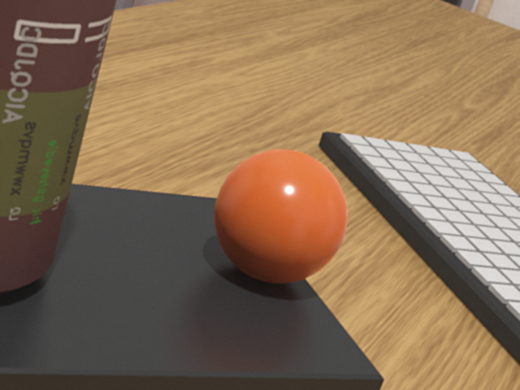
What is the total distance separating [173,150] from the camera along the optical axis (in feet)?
2.29

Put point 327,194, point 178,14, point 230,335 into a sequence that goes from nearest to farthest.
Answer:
point 230,335, point 327,194, point 178,14

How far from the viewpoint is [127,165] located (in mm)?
653

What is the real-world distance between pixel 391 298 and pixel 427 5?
37.19 inches

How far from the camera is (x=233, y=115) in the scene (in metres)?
0.80

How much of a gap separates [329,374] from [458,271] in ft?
1.05

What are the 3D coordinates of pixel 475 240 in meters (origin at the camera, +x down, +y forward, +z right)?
(0.028, 0.657, 0.131)

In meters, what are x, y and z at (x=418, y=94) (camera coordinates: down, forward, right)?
(-0.094, 1.011, 0.148)

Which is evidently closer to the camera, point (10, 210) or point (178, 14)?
point (10, 210)

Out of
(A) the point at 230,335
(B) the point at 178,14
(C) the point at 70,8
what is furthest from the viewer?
(B) the point at 178,14

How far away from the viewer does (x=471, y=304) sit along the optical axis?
1.971ft

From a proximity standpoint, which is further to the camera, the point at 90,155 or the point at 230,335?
the point at 90,155

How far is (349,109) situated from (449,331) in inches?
14.09

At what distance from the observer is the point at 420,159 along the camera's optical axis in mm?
773

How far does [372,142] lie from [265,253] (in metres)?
0.46

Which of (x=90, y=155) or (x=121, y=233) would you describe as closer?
(x=121, y=233)

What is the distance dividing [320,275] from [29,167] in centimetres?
33.3

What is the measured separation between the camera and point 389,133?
0.87 meters

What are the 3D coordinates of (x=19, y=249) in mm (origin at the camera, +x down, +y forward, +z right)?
(14, 284, -63)

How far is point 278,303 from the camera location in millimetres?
340

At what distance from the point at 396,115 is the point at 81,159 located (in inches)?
14.30

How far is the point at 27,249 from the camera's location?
287 mm

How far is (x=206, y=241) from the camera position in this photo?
366 millimetres
